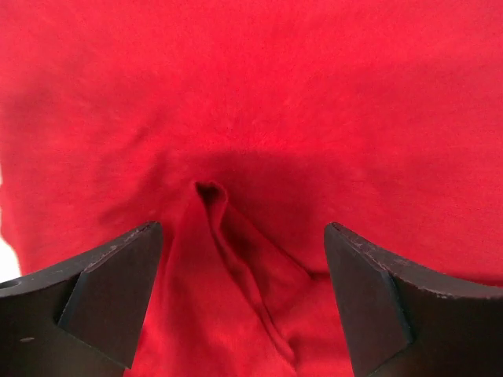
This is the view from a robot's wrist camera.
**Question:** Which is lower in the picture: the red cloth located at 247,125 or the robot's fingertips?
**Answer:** The robot's fingertips.

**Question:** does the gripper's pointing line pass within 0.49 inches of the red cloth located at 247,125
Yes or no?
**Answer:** No.

